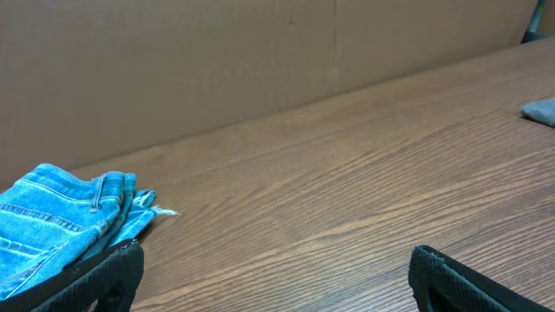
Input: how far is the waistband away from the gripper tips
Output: About 0.333 m straight-line.
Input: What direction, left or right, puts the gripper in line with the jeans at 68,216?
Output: Should be left.
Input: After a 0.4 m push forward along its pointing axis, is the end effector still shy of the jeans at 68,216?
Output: No
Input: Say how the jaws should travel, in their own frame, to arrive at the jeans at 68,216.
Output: Shift 0.261 m left, 0.147 m down and 0.207 m forward.
